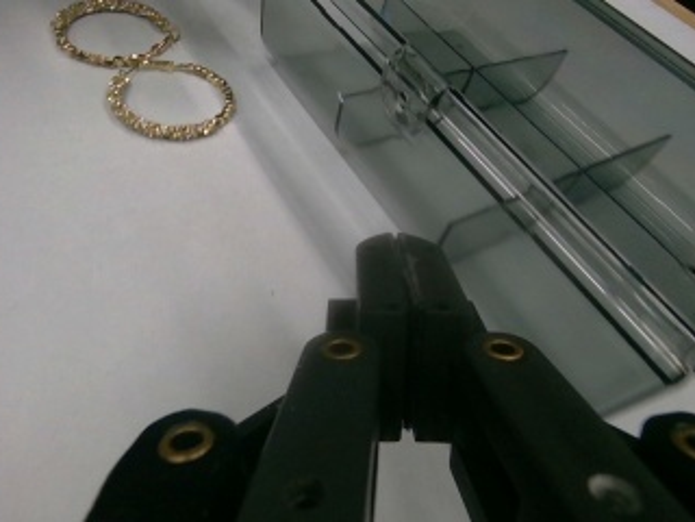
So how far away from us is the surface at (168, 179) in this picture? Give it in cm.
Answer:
roughly 15.5 cm
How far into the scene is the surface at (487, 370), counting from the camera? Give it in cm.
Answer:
roughly 6.6 cm
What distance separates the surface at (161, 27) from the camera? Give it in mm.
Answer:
roughly 201 mm
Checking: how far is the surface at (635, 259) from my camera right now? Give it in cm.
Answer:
roughly 17.4 cm
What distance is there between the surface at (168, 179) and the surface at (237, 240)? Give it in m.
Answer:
roughly 0.033 m
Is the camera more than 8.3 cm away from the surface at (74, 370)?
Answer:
yes
